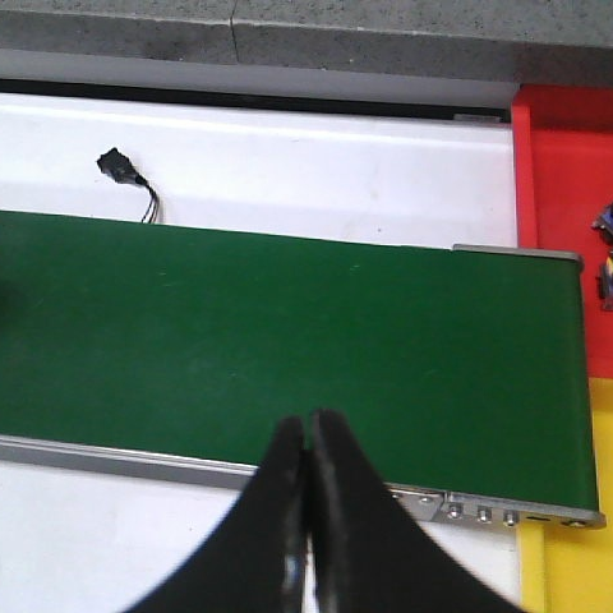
The side offset from the fingertips to the yellow plastic tray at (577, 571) works out to 15.1 centimetres right.
Looking through the camera, the yellow plastic tray is about 35.6 centimetres away.
